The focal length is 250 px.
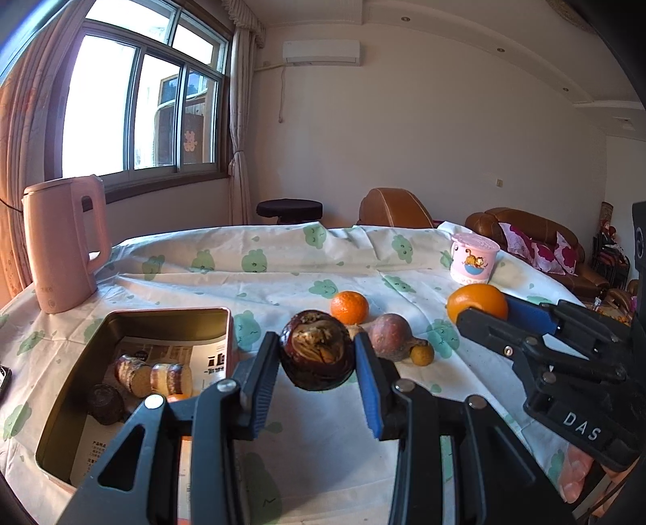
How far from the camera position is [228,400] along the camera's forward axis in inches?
2.74

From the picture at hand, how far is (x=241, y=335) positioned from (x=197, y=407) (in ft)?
0.67

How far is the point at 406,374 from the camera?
8.55 inches

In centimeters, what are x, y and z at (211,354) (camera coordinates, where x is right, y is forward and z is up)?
(-10.5, 22.4, -7.9)

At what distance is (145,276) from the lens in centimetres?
34.8

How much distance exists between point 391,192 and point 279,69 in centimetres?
192.4

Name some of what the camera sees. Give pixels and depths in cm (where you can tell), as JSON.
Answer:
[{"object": "open metal tin", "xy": [132, 318], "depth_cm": 21.1}, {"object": "mandarin", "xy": [350, 307], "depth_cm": 27.9}, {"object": "orange", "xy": [472, 298], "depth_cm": 12.1}, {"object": "small yellow fruit", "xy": [422, 355], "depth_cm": 21.8}, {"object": "pink kettle", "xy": [65, 242]}, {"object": "dark brown round fruit", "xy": [317, 353], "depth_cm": 10.2}]

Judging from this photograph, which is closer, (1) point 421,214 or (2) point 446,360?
(2) point 446,360

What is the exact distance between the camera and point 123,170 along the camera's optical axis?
0.97 meters

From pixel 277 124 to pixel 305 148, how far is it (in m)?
0.41

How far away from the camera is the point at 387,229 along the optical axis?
0.50m

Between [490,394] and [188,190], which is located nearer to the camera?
[490,394]

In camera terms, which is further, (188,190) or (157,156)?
(188,190)

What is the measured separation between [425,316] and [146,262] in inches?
17.89

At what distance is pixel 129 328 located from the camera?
21.3cm

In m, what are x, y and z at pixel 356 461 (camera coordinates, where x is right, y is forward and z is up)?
(0.028, 0.137, -0.131)

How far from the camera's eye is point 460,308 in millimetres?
126

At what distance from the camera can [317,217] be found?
2150 millimetres
